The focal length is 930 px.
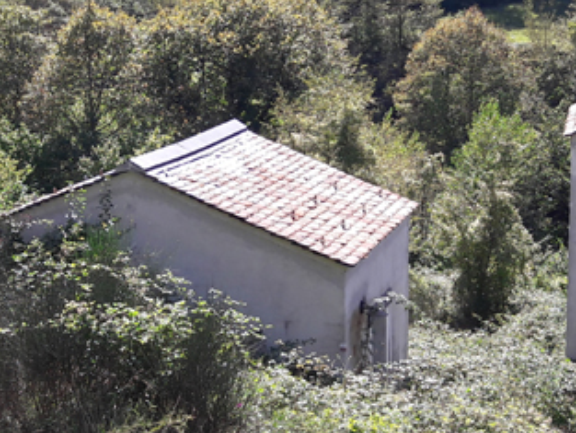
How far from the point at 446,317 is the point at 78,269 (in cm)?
1252

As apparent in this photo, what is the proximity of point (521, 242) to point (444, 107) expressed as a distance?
16.3 meters

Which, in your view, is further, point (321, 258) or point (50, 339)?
point (321, 258)

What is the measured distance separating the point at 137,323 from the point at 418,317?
40.4 ft

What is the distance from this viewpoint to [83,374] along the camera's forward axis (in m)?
7.32

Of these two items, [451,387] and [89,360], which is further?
[451,387]

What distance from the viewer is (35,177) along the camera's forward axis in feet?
78.5

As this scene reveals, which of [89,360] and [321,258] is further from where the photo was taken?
[321,258]

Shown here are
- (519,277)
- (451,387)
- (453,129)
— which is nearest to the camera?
(451,387)

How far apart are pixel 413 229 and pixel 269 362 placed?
15.4 meters

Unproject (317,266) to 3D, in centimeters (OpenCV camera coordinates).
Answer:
(33, 59, 1131)

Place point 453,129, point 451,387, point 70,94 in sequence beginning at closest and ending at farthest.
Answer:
1. point 451,387
2. point 70,94
3. point 453,129

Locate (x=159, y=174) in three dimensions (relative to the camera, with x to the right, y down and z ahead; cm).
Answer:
(-164, -54, 1168)

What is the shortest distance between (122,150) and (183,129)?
7.94ft

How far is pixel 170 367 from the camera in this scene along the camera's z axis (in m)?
7.22

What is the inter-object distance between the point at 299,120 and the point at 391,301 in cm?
1153

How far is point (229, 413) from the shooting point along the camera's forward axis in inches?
284

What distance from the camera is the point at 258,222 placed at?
11.3 meters

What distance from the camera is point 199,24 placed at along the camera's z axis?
25.4m

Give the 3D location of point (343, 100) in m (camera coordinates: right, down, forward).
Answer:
(1.32, -2.89, 23.55)

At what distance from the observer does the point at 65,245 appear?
29.6ft

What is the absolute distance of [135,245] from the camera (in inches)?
465

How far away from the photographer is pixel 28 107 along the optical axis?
82.2 ft
